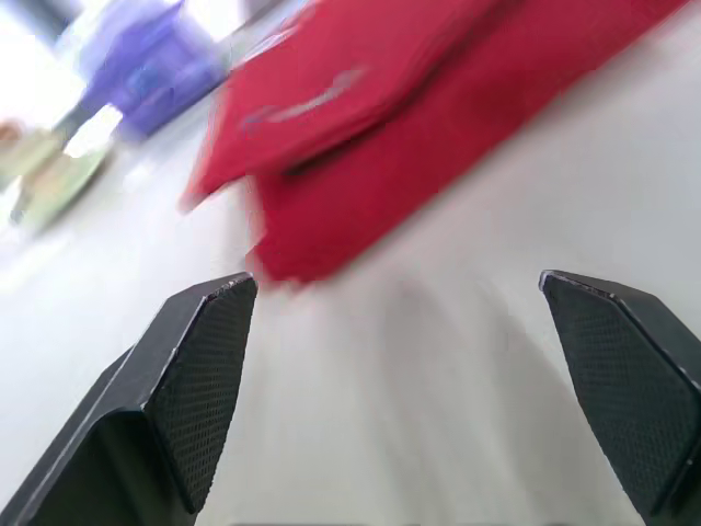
Looking at this photo, what's the depth of the surface at (570, 401)?
Answer:
The camera sees the surface at (570, 401) at a depth of 9.5 cm.
What's farther from the viewpoint: the surface at (295, 331) or the surface at (160, 105)?
Answer:
For the surface at (295, 331) versus the surface at (160, 105), the deeper object is the surface at (160, 105).
Do you think the surface at (547, 359) or the surface at (685, 47) is closer to the camera?
Answer:
Between the surface at (547, 359) and the surface at (685, 47), the one closer to the camera is the surface at (547, 359).
How far does the surface at (668, 333) lie from the point of view of this shot?
Answer:
In camera coordinates, the surface at (668, 333) has a depth of 6.5 cm.
The surface at (404, 403) — depth?
Answer:
The surface at (404, 403) lies at roughly 11.8 cm from the camera.
how far is it the surface at (685, 47) to the surface at (547, 359)
Answer:
The surface at (685, 47) and the surface at (547, 359) are 11.4 cm apart.
